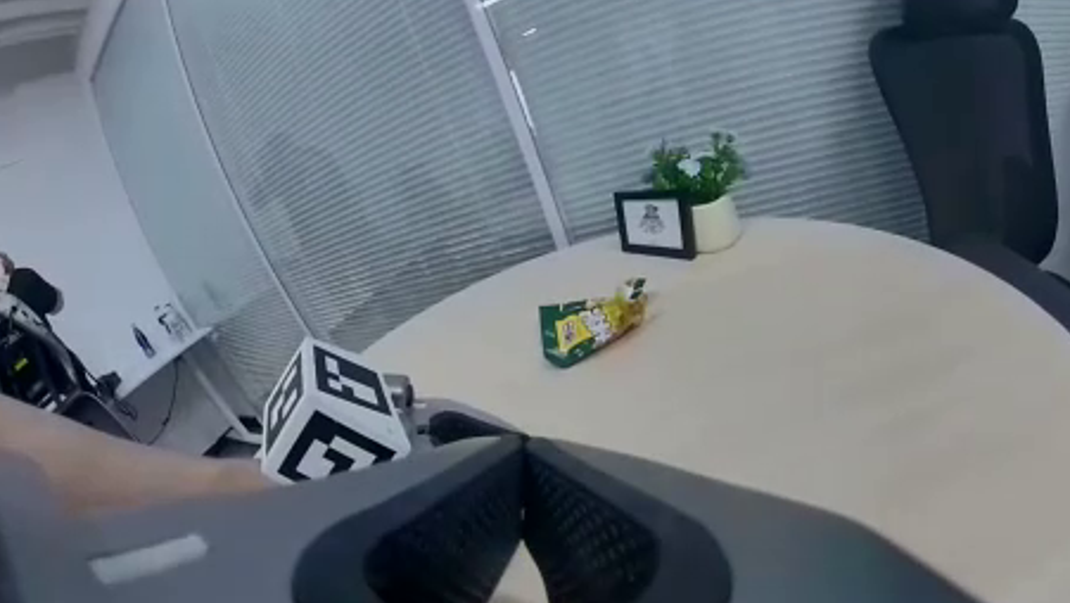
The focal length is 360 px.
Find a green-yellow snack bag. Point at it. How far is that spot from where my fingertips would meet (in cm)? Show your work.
Where the fingertips would meet: at (501, 435), depth ≈ 10.7 cm
Green-yellow snack bag: at (594, 326), depth ≈ 43.8 cm
Forward = object depth - fingertip depth = 43.8 - 10.7 = 33.1 cm
Right of the fingertips ≈ 9.5 cm
Down from the fingertips ≈ 2.1 cm
Total distance = √(forward² + right² + down²) = √(33.1² + 9.5² + 2.1²) = 34.5 cm
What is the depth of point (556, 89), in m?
0.714
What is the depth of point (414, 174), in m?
0.885
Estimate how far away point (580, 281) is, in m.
0.615
